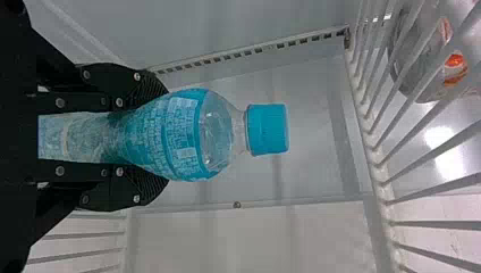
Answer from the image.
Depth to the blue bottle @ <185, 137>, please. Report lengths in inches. 4
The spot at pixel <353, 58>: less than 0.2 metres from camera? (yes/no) No
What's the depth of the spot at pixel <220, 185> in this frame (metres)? 0.31
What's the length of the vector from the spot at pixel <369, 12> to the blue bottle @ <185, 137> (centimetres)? 22
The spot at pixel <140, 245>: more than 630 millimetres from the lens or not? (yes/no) No
